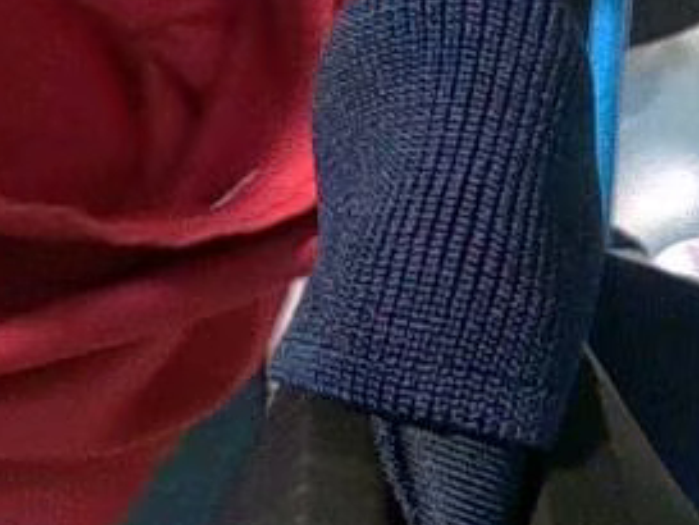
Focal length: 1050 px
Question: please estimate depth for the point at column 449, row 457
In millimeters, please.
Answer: It's roughly 69mm from the lens.

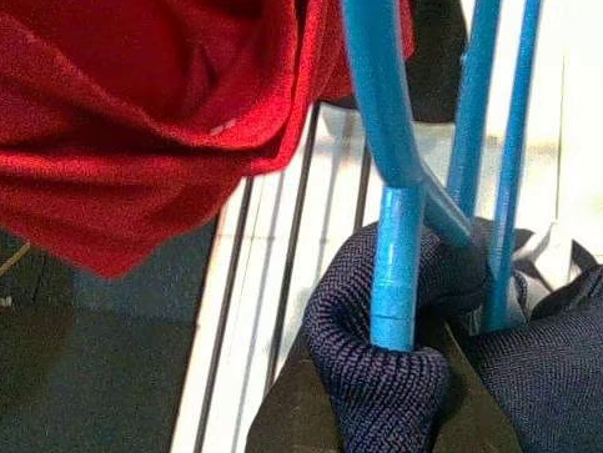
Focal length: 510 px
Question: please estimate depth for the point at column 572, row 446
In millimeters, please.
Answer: It's roughly 91mm from the lens.

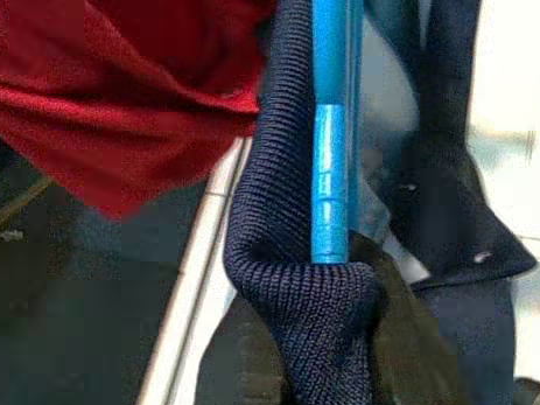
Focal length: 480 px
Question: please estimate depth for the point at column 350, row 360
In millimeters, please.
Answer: It's roughly 67mm from the lens.

